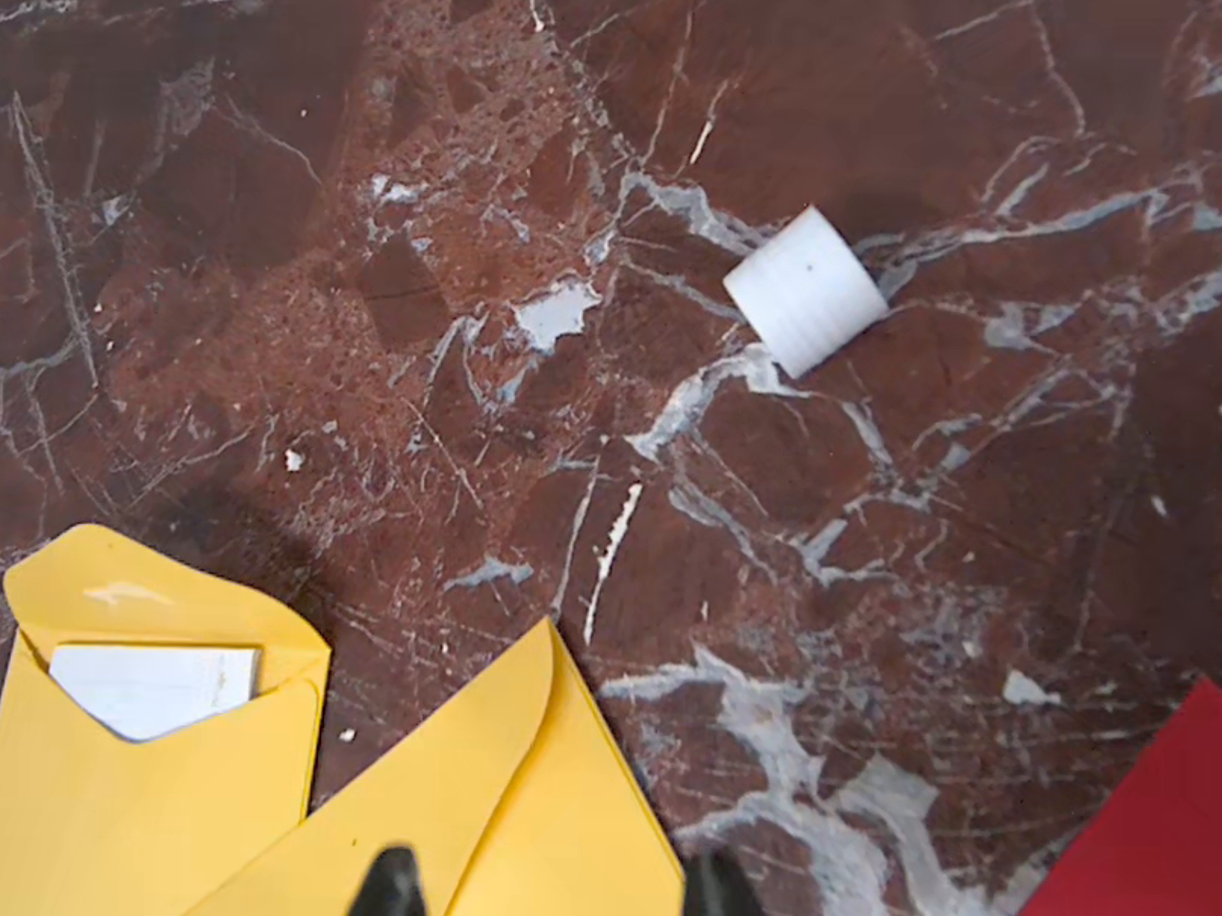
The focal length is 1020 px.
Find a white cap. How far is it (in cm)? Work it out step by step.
Location: (807, 297)
Edge pixels: (768, 243), (842, 344)
Apparent span = √((842 − 768)² + (344 − 243)²) = 125 px
Real span ≈ 2.2 cm
Depth = focal length × real span / apparent span = 1020 × 2.2 / 125 = 18.0 cm
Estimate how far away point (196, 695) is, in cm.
24.8
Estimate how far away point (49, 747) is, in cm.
26.6
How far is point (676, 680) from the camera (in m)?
0.199
